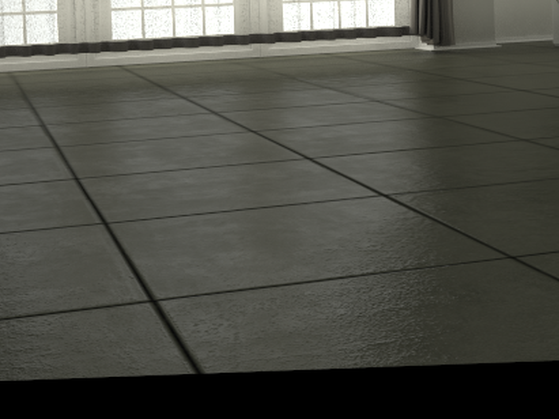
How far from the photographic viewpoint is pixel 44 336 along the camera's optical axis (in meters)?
1.70

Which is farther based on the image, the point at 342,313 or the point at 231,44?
the point at 231,44

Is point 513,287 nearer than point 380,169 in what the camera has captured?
Yes

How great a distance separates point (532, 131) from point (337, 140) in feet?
1.85

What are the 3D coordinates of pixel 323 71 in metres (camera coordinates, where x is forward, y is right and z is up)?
(5.85, 0.21, 0.67)

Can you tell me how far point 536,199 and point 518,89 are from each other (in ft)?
7.37

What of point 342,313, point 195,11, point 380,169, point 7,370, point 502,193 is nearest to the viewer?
point 7,370

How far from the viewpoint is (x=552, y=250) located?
2014mm

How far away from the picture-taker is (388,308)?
1.74 metres

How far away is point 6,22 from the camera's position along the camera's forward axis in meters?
6.37

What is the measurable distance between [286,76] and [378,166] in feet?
8.97

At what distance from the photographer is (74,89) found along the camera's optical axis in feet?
17.9

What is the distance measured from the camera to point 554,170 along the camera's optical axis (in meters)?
2.77

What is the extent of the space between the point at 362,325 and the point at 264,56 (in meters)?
5.48

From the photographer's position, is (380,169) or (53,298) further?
(380,169)

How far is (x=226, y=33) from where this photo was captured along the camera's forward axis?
6.69m

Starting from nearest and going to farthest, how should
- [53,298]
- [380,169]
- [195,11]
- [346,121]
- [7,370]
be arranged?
[7,370] < [53,298] < [380,169] < [346,121] < [195,11]

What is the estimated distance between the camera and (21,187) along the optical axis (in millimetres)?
2908

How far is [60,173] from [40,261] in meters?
0.97

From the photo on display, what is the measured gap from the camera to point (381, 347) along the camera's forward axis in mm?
1564

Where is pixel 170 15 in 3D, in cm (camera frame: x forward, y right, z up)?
(656, -60, 105)

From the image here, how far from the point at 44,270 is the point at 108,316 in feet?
1.10

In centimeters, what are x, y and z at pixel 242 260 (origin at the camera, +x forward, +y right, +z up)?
(207, -6, -8)
